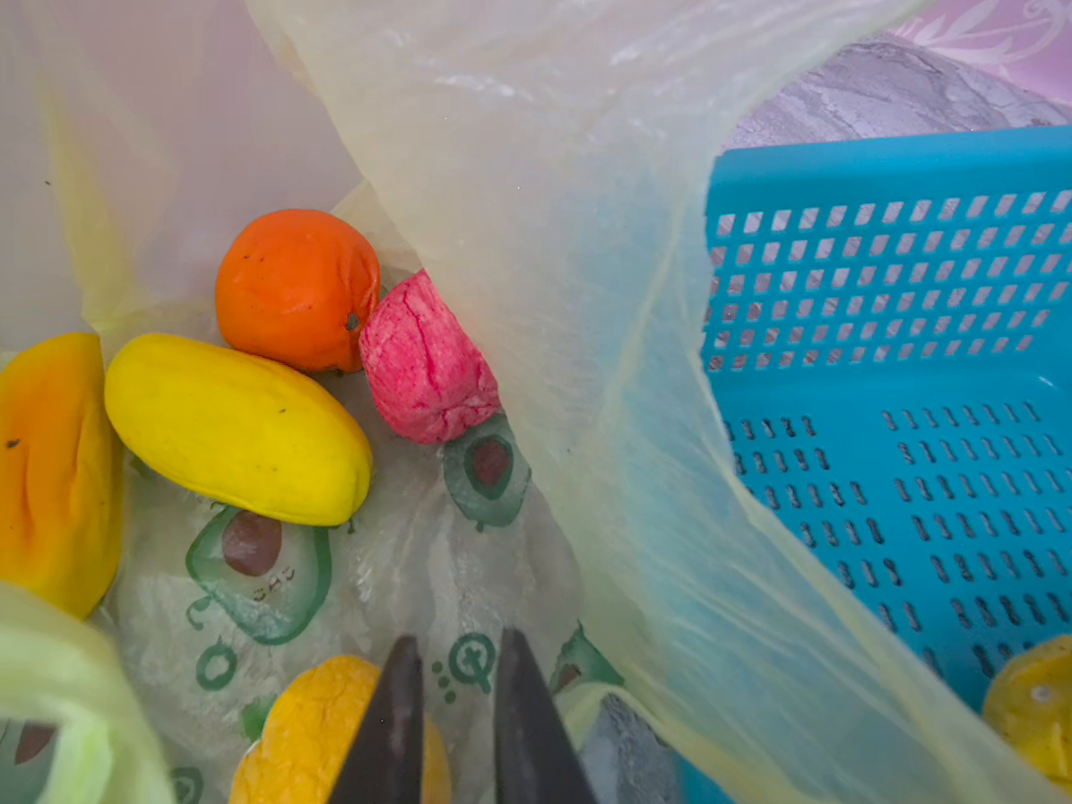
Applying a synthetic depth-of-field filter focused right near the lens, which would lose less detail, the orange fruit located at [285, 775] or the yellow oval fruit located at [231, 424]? the orange fruit
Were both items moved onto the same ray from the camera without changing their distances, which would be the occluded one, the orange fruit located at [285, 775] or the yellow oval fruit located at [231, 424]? the yellow oval fruit
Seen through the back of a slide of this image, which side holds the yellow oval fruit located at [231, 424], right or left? right
